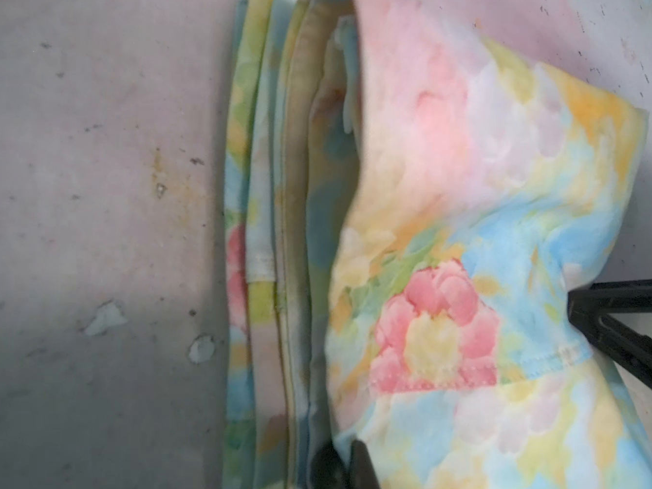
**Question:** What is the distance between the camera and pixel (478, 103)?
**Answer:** Looking through the camera, pixel (478, 103) is about 7.8 cm away.

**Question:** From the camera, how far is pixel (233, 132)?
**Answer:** From the lens, pixel (233, 132) is about 9.9 cm away.

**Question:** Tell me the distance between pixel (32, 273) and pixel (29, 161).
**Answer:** A straight line from pixel (32, 273) to pixel (29, 161) would be 2.4 cm long.

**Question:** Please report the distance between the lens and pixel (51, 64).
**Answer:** In this image, the depth of pixel (51, 64) is roughly 8.6 cm.

